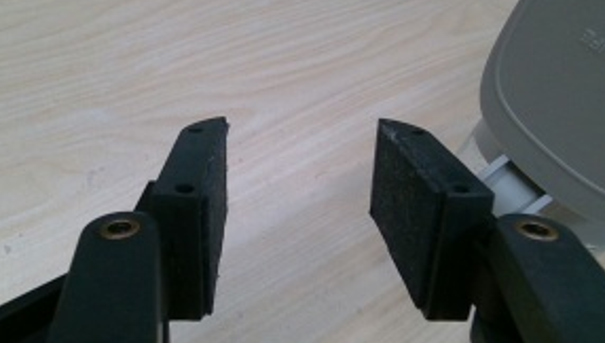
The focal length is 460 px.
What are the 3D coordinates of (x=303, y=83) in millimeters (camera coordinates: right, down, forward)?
(0, -59, 309)

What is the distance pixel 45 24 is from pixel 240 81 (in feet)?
0.446

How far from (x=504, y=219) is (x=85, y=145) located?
22.3 centimetres

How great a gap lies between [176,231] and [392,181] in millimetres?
49

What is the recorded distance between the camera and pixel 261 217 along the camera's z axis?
240mm

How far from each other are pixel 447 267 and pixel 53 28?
0.301 meters

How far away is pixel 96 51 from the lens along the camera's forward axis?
28.5 cm

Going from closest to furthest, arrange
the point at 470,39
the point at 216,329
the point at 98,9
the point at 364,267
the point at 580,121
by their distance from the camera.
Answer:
the point at 580,121 → the point at 216,329 → the point at 364,267 → the point at 98,9 → the point at 470,39

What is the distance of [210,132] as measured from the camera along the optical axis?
4.10 inches

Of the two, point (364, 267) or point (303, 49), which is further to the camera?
point (303, 49)

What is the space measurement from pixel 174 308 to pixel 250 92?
223mm

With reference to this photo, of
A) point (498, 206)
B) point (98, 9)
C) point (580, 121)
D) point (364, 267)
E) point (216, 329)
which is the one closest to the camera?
point (580, 121)

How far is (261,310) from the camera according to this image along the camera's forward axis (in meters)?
0.211

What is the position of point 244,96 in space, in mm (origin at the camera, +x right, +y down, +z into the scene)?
(-37, -48, 290)

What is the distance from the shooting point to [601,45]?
13.1 centimetres

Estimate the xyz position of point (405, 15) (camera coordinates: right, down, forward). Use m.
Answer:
(0.085, -0.130, 0.387)

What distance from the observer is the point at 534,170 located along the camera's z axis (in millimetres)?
161

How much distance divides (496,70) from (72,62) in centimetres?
24.2

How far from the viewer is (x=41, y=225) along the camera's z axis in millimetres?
210

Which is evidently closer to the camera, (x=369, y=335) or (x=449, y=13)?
(x=369, y=335)

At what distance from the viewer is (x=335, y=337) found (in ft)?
0.694

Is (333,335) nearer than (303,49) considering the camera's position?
Yes

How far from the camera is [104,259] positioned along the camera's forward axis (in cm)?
6.5
